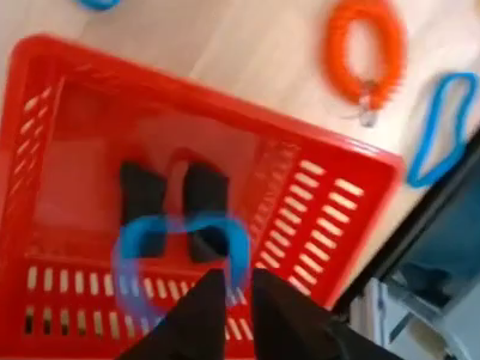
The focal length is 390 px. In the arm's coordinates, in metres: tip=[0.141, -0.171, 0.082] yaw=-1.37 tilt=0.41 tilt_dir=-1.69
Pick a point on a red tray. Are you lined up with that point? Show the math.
Red tray: pixel (96, 113)
Spot straight below the gripper: (152, 184)
Offset right in the picture ≈ -0.020 m
Offset up in the picture ≈ 0.033 m
Picture right, in the arm's axes = (cos(yaw), sin(yaw)) = (cos(-1.37), sin(-1.37)) = (0.199, -0.980)
Picture up, in the arm's axes = (-sin(yaw), cos(yaw)) = (0.980, 0.199)
Move = offset right × picture right + offset up × picture up = -0.020 × (0.199, -0.980) + 0.033 × (0.980, 0.199) = (0.028, 0.026) m
Target = tip + move = (0.141, -0.171) + (0.028, 0.026) = (0.169, -0.145) m
Length of the move = √(0.028² + 0.026²) = 0.038 m
Lined up (within 0.02 m)? 0.038 ≥ 0.02, so no
